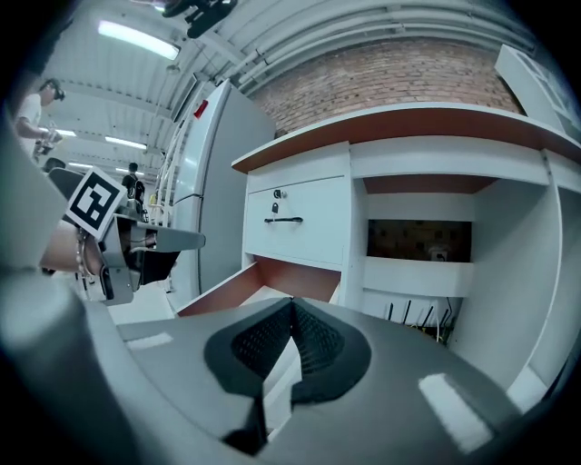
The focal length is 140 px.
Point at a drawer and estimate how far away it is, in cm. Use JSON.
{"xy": [321, 202], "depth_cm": 28.0}
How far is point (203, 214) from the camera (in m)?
0.614
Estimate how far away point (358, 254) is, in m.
0.346
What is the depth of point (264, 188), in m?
0.380
